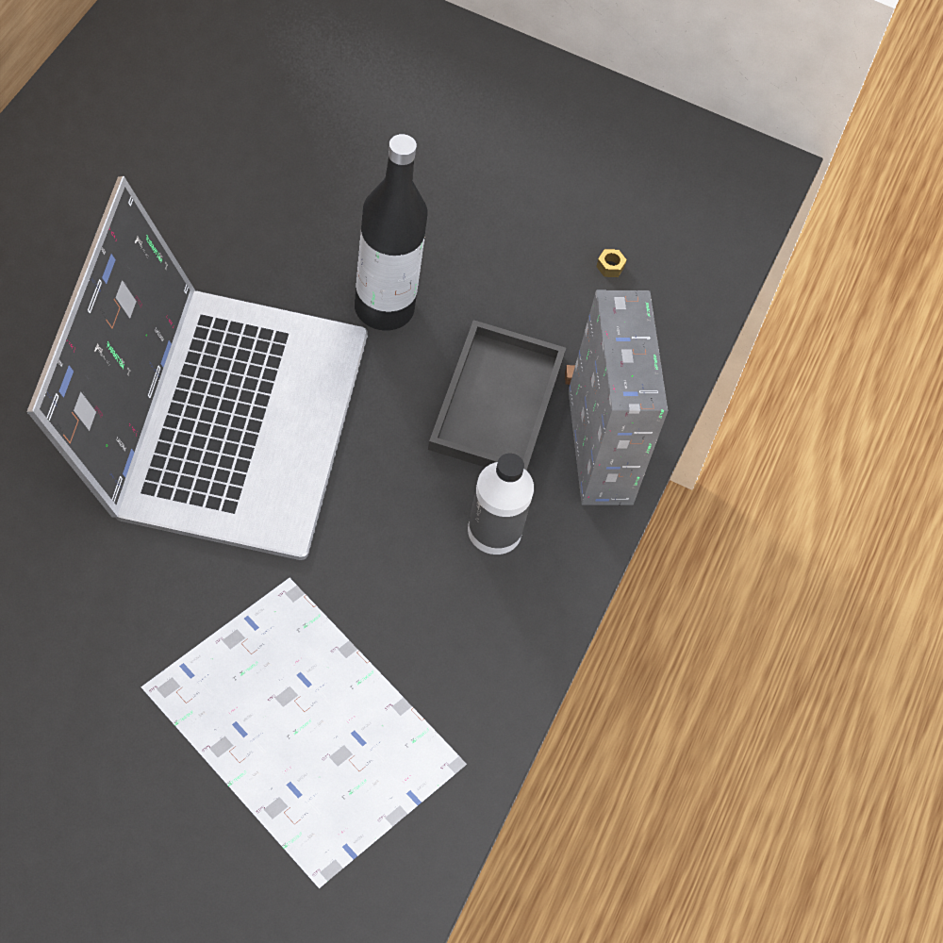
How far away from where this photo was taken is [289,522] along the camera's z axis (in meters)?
2.05

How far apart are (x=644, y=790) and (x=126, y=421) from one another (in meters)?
1.23

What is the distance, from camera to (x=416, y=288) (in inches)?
86.14

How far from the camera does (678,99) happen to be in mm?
2483

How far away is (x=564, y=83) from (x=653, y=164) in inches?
7.11

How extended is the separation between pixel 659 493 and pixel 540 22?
2.459 feet

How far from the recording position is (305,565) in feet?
6.69

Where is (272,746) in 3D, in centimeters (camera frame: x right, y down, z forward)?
(-21.5, 29.6, 192.0)

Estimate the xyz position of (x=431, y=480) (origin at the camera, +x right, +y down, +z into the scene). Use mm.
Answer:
(-48, 11, 2117)

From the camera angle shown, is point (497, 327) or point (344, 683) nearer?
point (344, 683)

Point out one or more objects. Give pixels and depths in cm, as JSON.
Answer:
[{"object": "tray", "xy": [496, 396], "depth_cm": 218.6}]

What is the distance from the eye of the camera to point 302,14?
248.9cm

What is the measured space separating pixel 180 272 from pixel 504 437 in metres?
0.44

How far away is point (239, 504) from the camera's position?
2.06 m

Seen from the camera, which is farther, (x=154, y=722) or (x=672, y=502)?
(x=672, y=502)

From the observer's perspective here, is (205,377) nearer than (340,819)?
No

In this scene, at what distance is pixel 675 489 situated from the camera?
10.508ft

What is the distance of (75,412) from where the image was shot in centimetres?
195.0
